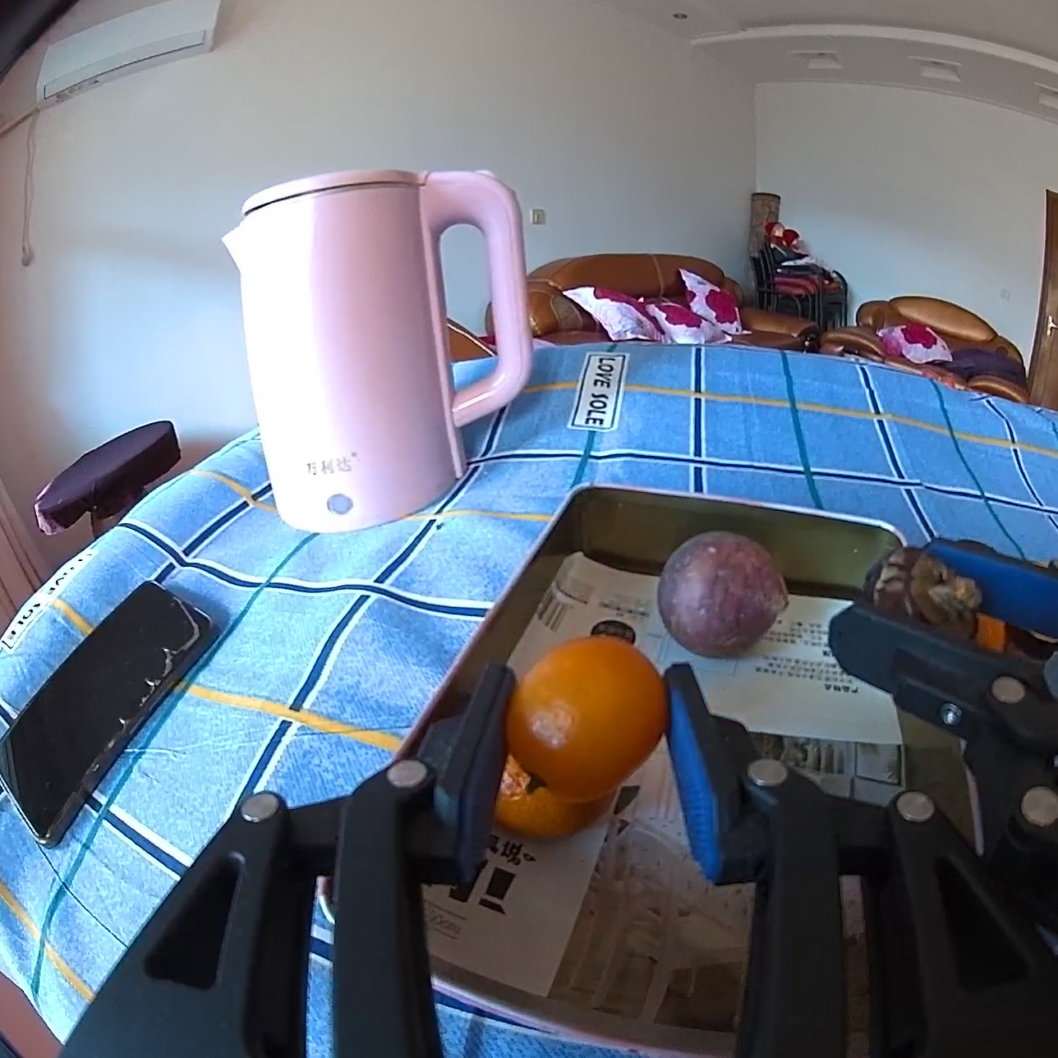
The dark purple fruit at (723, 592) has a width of 48 millimeters.
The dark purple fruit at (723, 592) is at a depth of 172 millimeters.
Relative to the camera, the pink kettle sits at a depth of 230 millimeters.
